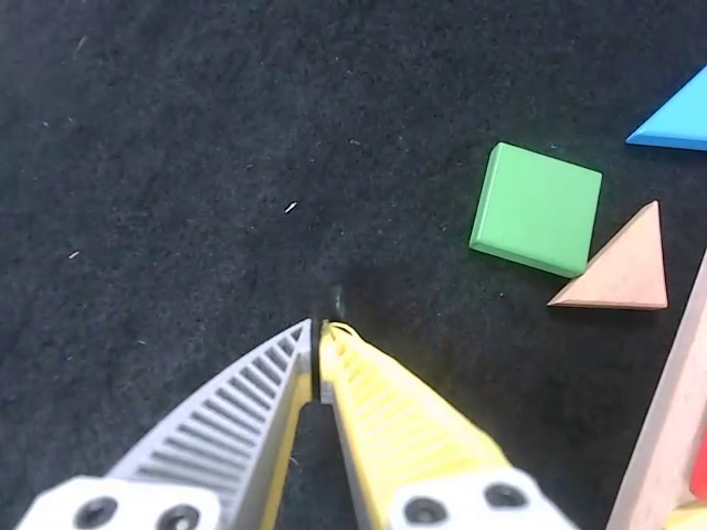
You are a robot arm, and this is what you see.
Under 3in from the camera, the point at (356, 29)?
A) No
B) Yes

A

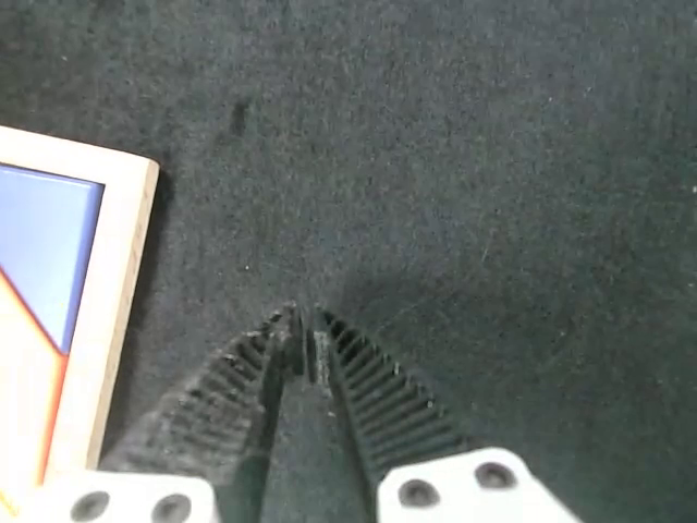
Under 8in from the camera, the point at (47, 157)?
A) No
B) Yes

B

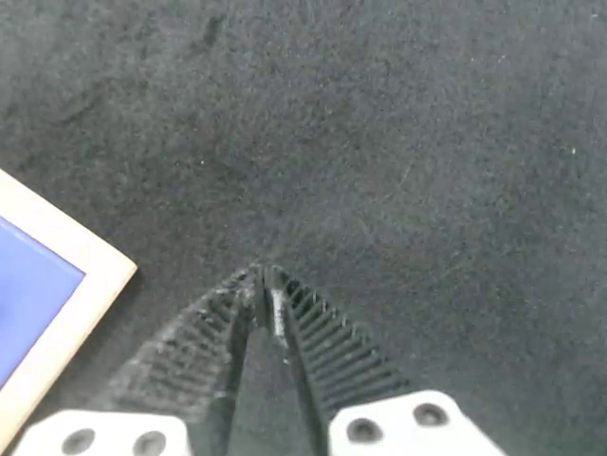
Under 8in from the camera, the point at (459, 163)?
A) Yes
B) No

A

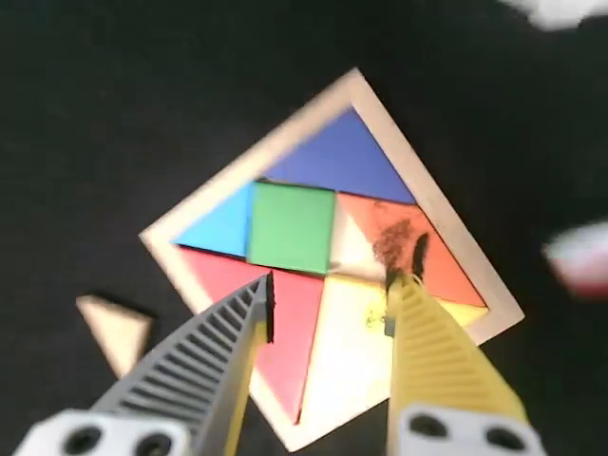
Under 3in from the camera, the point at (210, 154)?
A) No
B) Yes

A

